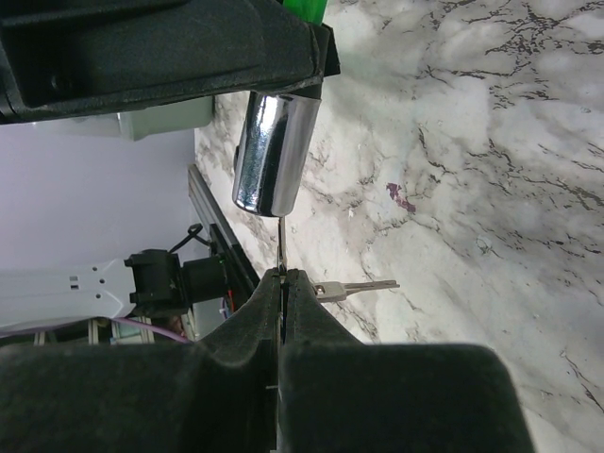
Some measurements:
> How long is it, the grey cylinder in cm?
I'd say 3.7 cm.
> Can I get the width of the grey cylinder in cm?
Something like 2.1 cm.
